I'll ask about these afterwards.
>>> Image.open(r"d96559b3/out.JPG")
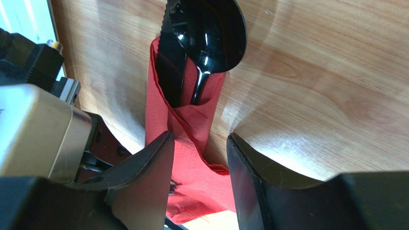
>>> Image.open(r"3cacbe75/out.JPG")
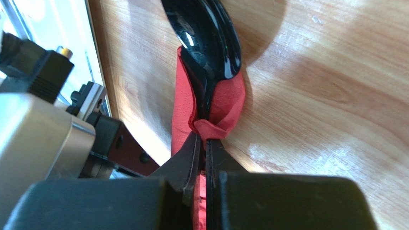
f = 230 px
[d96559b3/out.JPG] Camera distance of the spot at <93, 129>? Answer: Roughly 126 millimetres.
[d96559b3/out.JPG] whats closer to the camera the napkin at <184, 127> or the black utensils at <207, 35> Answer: Should be the black utensils.
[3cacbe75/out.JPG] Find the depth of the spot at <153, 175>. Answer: About 84 millimetres.
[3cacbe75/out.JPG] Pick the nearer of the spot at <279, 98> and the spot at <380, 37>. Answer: The spot at <380, 37>, by the look of it.
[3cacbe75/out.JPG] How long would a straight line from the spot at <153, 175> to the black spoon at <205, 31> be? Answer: approx 62 millimetres
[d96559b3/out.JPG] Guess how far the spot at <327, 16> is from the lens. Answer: About 85 millimetres.
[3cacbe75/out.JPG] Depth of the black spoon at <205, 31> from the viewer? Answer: Close to 97 millimetres.
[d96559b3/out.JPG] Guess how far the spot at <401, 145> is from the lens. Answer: Close to 99 millimetres.
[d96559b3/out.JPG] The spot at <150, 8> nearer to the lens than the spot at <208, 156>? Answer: yes
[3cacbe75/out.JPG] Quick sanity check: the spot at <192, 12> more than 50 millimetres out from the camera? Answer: yes
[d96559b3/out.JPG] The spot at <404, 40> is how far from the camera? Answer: The camera is 78 millimetres from the spot at <404, 40>.
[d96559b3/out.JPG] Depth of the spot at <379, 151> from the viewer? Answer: Looks like 106 millimetres.
